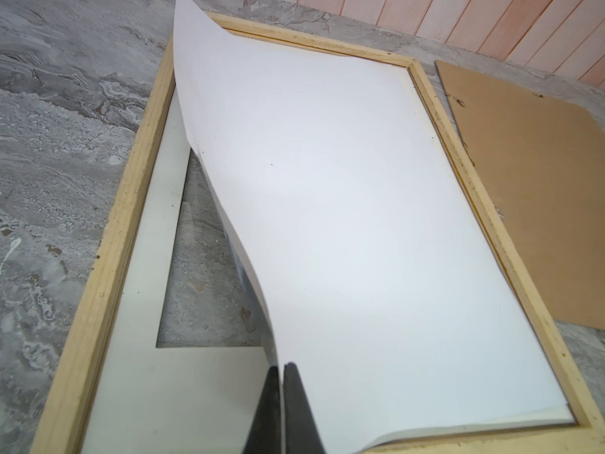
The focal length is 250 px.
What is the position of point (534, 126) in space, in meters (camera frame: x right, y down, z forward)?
(0.351, -0.143, 0.426)

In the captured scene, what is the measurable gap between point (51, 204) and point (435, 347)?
29.3 centimetres

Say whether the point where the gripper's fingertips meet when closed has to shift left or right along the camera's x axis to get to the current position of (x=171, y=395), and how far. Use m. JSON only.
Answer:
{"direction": "left", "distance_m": 0.067}

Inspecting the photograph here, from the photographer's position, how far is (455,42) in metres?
0.52

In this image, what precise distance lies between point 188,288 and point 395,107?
30.8 centimetres

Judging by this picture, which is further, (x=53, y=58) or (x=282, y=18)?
(x=282, y=18)

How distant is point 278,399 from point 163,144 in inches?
8.78

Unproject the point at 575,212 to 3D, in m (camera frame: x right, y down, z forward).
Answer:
(0.326, -0.016, 0.336)

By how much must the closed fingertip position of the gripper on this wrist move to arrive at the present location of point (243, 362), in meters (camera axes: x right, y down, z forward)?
(-0.029, 0.027, 0.065)

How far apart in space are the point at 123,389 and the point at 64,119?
219mm

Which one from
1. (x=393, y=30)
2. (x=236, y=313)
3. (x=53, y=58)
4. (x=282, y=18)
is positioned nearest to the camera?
(x=236, y=313)

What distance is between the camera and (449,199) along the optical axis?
269 mm

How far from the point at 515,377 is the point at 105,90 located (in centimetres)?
41.8

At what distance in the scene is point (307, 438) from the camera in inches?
2.42

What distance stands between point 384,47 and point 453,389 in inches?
18.23

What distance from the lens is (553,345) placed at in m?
0.21

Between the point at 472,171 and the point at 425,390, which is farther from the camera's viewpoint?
the point at 472,171

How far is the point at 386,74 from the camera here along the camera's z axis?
14.52 inches

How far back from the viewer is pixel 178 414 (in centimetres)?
13.5

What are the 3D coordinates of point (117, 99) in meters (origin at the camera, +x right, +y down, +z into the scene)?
(-0.181, -0.116, 0.236)

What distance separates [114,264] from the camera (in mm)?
146

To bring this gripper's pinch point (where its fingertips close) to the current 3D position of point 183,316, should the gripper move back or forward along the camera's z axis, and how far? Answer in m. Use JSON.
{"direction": "forward", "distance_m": 0.068}

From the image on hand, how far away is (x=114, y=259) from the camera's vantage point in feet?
0.48

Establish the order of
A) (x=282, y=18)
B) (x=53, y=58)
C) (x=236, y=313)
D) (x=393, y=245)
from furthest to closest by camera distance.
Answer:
(x=282, y=18) → (x=53, y=58) → (x=393, y=245) → (x=236, y=313)

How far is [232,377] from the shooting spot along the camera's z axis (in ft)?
0.50

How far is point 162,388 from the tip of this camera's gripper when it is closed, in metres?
0.09

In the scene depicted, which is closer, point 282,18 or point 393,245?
point 393,245
